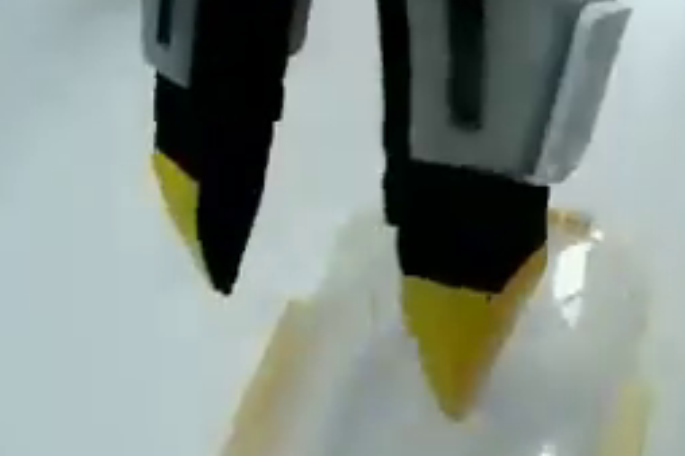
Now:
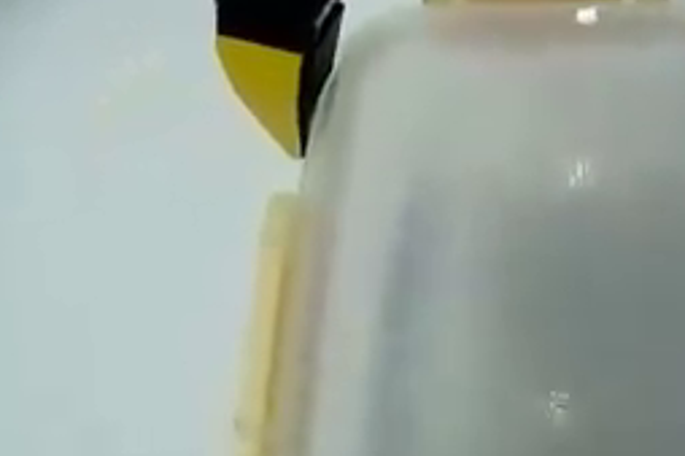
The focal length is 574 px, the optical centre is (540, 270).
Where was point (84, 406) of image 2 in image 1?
[74, 397]
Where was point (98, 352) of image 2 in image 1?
[99, 360]
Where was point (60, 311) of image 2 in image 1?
[74, 315]
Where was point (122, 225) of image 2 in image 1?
[149, 269]
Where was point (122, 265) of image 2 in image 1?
[140, 302]
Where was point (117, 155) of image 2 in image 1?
[158, 210]
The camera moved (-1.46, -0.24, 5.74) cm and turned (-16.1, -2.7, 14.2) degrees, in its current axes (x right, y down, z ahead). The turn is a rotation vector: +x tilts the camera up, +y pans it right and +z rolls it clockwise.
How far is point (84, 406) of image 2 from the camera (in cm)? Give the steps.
Same point in image 1: (74, 397)
Lens distortion: too large to triangulate
Estimated depth ≈ 18.3 cm
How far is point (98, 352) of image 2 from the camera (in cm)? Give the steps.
Same point in image 1: (99, 360)
Lens distortion: too large to triangulate
Estimated depth ≈ 19.0 cm
